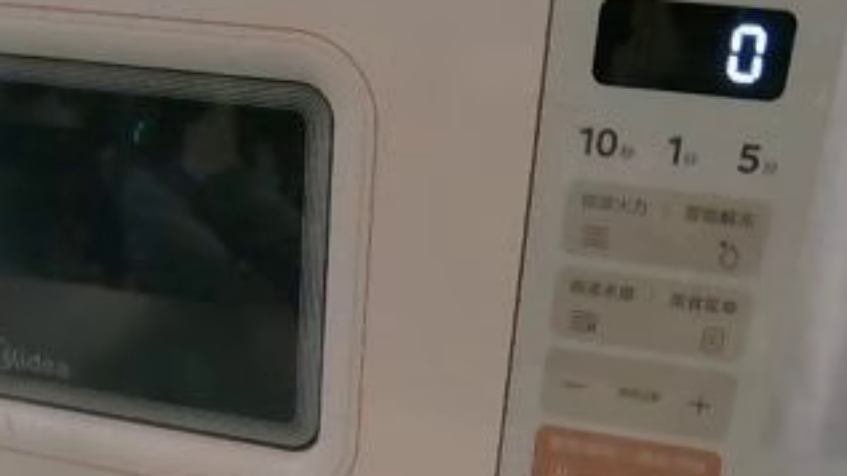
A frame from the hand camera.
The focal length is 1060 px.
### Before I go further, how long is the display at column 671, row 46 (m)? A rough figure will do. Use a full sentence.
The longest measurement of the display at column 671, row 46 is around 0.05 m.

### Width of the display at column 671, row 46 please. Give it in m. A rough figure will do. Use a full sentence.
The width of the display at column 671, row 46 is 0.02 m.

### Report the depth value at the display at column 671, row 46. Give it in m. A rough figure will do. Use a full sentence.
By my estimate, the display at column 671, row 46 is 0.29 m from the camera.

